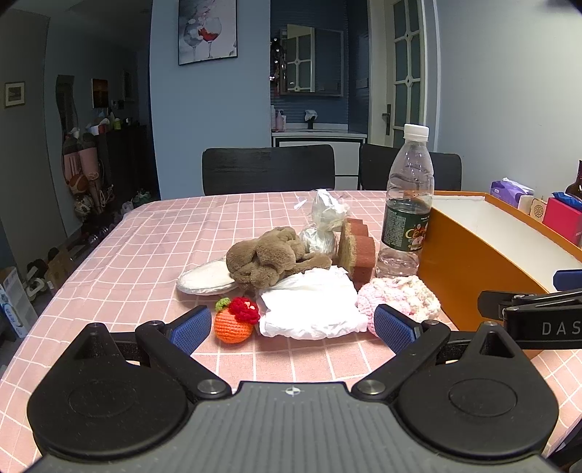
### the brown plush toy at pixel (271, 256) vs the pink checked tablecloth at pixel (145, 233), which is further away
the pink checked tablecloth

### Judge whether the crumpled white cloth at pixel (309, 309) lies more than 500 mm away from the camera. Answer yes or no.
no

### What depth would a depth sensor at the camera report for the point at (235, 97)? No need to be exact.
1691 mm

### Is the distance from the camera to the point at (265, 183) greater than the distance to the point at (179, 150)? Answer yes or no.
no

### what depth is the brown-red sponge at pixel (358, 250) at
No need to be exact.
320 mm

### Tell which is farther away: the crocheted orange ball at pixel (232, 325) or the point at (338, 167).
the point at (338, 167)

